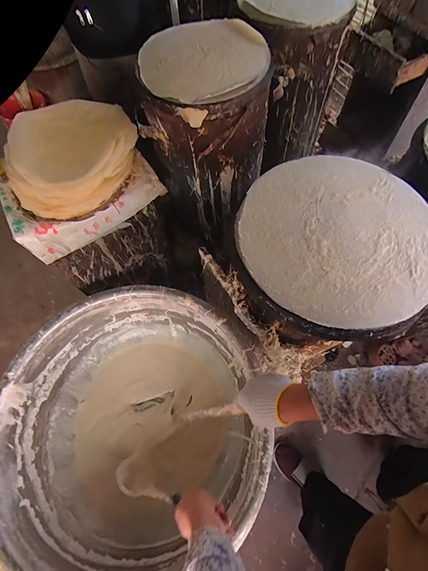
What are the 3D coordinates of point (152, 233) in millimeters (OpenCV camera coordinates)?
(-242, -203, 1097)

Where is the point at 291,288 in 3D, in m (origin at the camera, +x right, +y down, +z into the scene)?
(0.134, 0.004, 0.485)

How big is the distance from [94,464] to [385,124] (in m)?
1.664

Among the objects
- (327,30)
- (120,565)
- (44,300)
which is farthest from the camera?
(44,300)

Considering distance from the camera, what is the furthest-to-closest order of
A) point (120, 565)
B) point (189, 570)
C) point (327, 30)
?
point (327, 30) → point (120, 565) → point (189, 570)

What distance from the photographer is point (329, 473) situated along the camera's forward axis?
3.516 feet

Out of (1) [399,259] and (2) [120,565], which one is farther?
(2) [120,565]

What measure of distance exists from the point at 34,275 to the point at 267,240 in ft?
4.795

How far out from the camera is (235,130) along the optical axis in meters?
0.772

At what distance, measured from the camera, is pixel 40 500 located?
605 mm

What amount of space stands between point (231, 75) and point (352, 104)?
2.717 feet

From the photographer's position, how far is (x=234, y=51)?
0.757 meters

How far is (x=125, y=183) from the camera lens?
889mm

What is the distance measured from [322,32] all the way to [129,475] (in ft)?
4.189

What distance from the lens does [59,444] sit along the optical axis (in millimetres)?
696

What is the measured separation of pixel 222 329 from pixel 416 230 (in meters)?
0.424

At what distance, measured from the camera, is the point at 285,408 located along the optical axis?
0.424 meters

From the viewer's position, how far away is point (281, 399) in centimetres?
43.1

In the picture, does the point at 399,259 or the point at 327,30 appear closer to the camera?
the point at 399,259

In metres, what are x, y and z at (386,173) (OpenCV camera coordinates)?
(0.348, -0.225, 0.565)

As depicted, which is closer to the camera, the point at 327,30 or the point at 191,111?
the point at 191,111

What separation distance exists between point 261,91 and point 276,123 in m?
0.352

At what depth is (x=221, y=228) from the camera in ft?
3.819
